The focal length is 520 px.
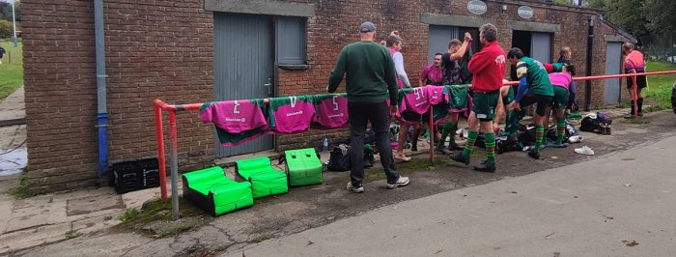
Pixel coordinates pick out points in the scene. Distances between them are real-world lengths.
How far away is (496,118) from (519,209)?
3693mm

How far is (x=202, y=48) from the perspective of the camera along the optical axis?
7.87m

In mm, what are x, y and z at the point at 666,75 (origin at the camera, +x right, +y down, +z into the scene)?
(19825, -3173, 31312)

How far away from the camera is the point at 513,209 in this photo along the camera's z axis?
534 centimetres

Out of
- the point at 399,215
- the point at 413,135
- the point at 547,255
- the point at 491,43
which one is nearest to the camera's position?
the point at 547,255

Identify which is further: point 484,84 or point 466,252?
point 484,84

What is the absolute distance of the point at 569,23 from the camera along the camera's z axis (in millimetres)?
14680

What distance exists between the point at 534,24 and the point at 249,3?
8.54m

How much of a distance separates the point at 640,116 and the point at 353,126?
957cm

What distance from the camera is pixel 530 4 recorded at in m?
13.5

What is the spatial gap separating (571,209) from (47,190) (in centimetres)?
645

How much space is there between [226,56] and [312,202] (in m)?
3.69

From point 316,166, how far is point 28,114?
3727 mm

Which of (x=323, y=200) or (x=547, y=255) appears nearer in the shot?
(x=547, y=255)

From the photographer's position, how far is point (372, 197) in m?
5.79

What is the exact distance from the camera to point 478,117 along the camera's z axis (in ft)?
22.7

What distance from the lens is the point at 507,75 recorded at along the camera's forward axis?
13125 millimetres

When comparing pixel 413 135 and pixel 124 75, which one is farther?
pixel 413 135

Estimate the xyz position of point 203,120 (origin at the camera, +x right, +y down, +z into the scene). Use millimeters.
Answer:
(-1401, -85, 5402)

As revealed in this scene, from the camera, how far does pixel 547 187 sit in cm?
618

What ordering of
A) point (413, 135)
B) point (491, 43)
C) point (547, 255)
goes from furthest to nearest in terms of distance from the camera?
1. point (413, 135)
2. point (491, 43)
3. point (547, 255)

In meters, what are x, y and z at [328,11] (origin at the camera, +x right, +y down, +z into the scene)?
(-0.16, -2.10, 9.30)

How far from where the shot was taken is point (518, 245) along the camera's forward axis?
4336 mm
